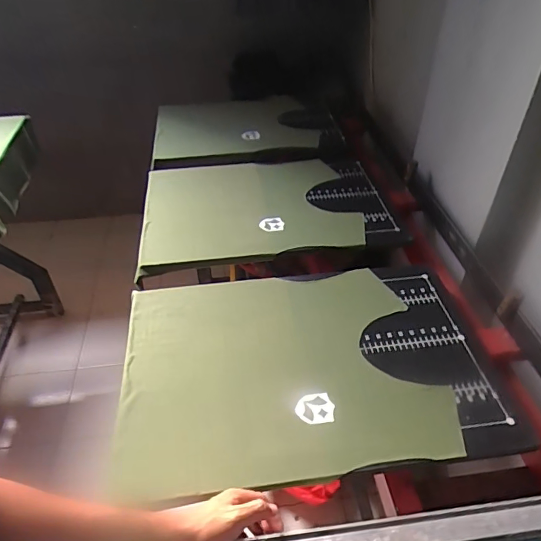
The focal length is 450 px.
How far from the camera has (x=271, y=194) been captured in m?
1.076

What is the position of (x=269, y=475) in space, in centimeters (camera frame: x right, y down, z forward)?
(-0.1, 27.3, 59.6)

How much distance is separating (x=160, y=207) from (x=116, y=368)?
0.846 m

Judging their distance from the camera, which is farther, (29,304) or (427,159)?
(29,304)

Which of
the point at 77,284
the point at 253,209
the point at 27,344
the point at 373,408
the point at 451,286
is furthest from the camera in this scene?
the point at 77,284

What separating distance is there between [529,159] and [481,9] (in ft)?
1.008

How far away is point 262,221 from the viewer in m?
0.998

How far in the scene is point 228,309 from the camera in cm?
81.9

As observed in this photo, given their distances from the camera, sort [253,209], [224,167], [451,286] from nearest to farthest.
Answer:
[451,286] < [253,209] < [224,167]

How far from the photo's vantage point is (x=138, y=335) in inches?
30.51

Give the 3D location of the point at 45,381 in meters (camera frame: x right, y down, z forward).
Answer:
(-0.841, 0.416, 1.669)

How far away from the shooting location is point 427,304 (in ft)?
2.695

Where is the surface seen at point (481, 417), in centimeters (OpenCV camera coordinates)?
(30.6, 21.4, 64.8)

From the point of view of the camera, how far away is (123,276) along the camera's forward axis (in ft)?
6.194

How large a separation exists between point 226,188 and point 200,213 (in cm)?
11.2

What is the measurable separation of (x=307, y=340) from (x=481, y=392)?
281 millimetres

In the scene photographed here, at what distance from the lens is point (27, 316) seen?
1.741m

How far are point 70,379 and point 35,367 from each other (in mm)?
130

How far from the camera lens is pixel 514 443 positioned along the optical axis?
62.2 centimetres

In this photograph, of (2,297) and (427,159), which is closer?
(427,159)

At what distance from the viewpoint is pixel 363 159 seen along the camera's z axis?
1.328 metres

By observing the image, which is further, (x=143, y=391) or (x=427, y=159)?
(x=427, y=159)

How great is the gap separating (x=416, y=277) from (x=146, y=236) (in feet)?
1.923
